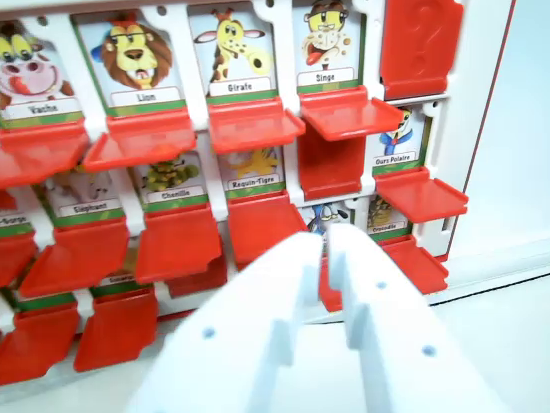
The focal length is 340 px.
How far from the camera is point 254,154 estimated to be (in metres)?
0.138

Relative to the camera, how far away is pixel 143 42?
4.26 inches

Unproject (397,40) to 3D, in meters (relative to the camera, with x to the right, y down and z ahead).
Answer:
(0.042, -0.057, 0.116)

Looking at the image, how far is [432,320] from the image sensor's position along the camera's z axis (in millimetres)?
65

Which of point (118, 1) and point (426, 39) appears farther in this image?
point (426, 39)

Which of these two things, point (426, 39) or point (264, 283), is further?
point (426, 39)

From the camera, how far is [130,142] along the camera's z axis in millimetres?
100

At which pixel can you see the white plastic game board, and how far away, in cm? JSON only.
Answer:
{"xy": [486, 93], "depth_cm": 13.2}

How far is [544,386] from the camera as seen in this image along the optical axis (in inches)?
7.78

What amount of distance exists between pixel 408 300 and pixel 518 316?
185 millimetres

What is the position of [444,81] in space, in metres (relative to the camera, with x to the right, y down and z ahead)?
(0.063, -0.047, 0.127)

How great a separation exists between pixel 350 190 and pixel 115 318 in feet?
0.371

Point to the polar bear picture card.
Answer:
[398, 137]

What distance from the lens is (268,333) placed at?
63 millimetres

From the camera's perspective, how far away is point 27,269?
14.5 centimetres

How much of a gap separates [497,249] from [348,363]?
110 mm

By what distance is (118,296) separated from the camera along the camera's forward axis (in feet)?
0.519

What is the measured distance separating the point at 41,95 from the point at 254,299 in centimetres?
9.6
